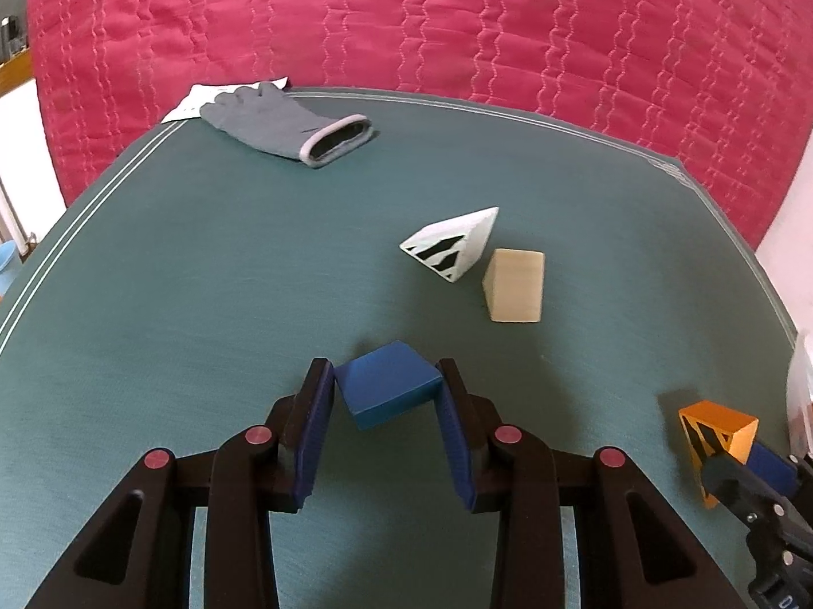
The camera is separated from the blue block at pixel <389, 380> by 4 inches.
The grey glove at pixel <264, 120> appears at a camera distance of 12 inches.
